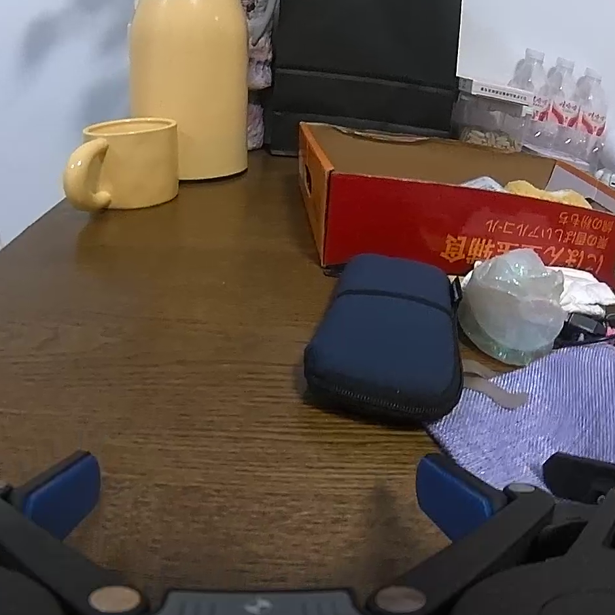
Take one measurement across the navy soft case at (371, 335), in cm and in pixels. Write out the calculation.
Actual span ≈ 6.8 cm
Opposite edges: (318, 326), (458, 350)
Span in the image = √((458 − 318)² + (350 − 326)²) = 142 px
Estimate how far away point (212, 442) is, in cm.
20.3
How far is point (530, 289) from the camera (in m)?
0.226
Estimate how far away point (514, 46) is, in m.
0.612
